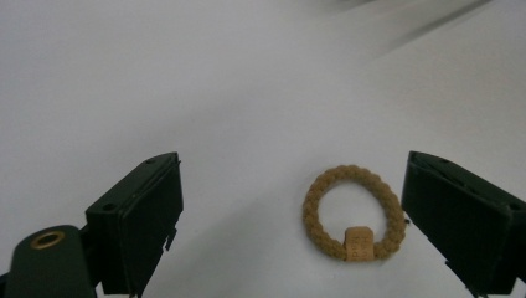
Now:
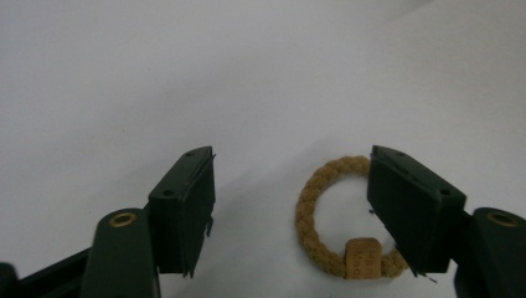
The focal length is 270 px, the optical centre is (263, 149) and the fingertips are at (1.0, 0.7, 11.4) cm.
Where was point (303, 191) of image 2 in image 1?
[308, 192]
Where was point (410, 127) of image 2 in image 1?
[390, 142]
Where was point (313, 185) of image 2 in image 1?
[316, 188]
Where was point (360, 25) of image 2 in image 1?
[346, 64]
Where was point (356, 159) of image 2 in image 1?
[349, 167]
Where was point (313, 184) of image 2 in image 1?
[316, 187]
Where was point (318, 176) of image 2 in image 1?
[320, 181]
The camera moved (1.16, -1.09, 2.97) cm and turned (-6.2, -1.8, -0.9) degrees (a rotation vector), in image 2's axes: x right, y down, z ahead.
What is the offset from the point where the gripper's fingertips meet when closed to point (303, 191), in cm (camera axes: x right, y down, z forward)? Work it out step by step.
In image 1: (308, 192)
Lens distortion: small
Without the rotation = (308, 192) rotated by (6.2, 1.8, 0.9) degrees = (316, 163)
Shift in y = 163 − 191 = -28 px
Pixels from centre = 163 − 149 = 14 px
Depth = (focal length × move down − pixels from centre × move ahead) / shift = (270 × (-1.09) − 14 × 2.97) / (-28) = (-294.3 − 41.58) / (-28) = -335.88 / (-28) = 12.0 cm
Right of the camera = (x − centre x) × depth / focal length = (303 − 263) × 12.0 / 270 = 1.8 cm
Down from the camera = (y − centre y) × depth / focal length = (191 − 149) × 12.0 / 270 = 1.9 cm
From the fingertips = (right, down, depth) − fingertips = (1.8, 1.9, 12.0) − (1.0, 0.7, 11.4) = (0.8, 1.2, 0.6) cm
Would the fingertips close on that exact spot? maybe
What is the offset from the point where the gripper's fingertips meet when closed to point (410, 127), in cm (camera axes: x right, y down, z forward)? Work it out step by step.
In image 1: (390, 142)
Lens distortion: small
Without the rotation = (390, 142) rotated by (6.2, 1.8, 0.9) degrees = (402, 114)
Shift in y = 114 − 127 = -13 px
Pixels from centre = 114 − 149 = -35 px
Depth = (focal length × move down − pixels from centre × move ahead) / shift = (270 × (-1.09) − (-35) × 2.97) / (-13) = (-294.3 − (-103.95)) / (-13) = -190.35 / (-13) = 14.6 cm
Right of the camera = (x − centre x) × depth / focal length = (410 − 263) × 14.6 / 270 = 7.9 cm
Down from the camera = (y − centre y) × depth / focal length = (127 − 149) × 14.6 / 270 = -1.2 cm
From the fingertips = (right, down, depth) − fingertips = (7.9, -1.2, 14.6) − (1.0, 0.7, 11.4) = (6.9, -1.9, 3.2) cm
Would the fingertips close on that exact spot? no
